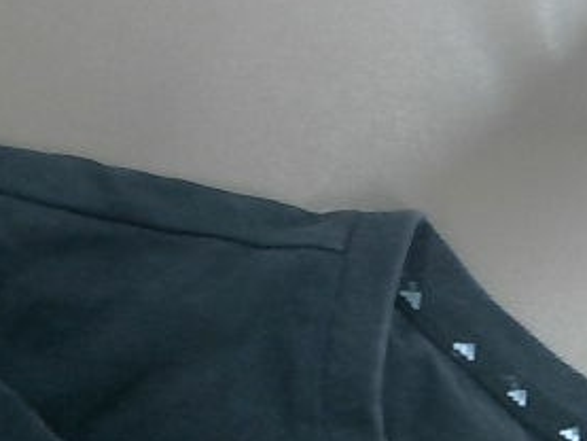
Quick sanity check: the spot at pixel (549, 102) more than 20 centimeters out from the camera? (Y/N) Y
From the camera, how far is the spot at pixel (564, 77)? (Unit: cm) Looks like 32.2 centimeters.
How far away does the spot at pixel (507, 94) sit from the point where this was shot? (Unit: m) The camera is 0.309 meters from the spot at pixel (507, 94).
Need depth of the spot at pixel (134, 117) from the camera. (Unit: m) 0.253 meters, roughly.
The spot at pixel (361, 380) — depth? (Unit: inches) The spot at pixel (361, 380) sits about 9.4 inches away.
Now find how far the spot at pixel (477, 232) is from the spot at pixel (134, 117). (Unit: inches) Best guess: 4.0 inches.
